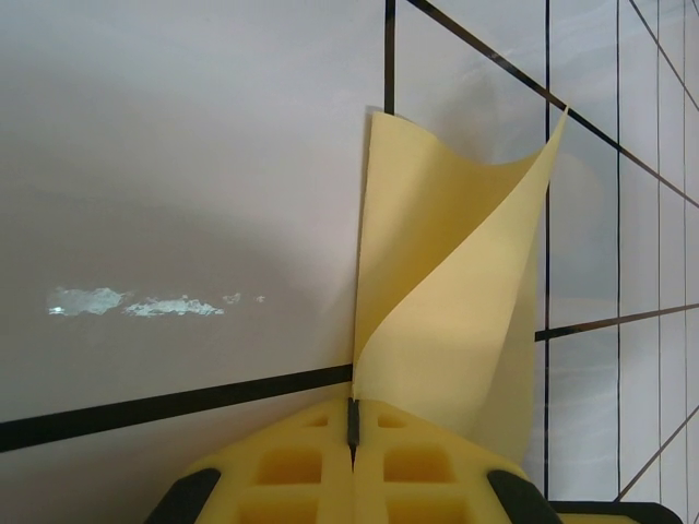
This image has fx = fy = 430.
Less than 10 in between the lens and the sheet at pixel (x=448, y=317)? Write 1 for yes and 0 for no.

1

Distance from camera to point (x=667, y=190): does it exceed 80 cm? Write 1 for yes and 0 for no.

0

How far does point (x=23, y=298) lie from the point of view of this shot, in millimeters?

roughly 59 mm

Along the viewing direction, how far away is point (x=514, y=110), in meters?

roughly 0.159 m

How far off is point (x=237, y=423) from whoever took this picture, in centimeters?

roughly 8.1 cm

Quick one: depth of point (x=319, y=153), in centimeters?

roughly 9.5 cm

